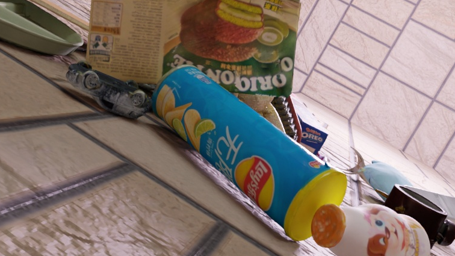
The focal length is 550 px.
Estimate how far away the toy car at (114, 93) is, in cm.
55.1
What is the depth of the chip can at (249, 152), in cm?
53.0
